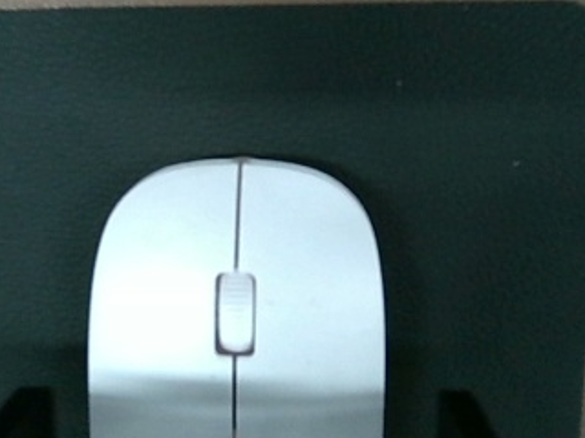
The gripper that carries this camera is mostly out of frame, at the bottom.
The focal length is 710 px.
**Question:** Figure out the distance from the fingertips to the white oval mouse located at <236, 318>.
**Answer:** Approximately 1.7 inches.

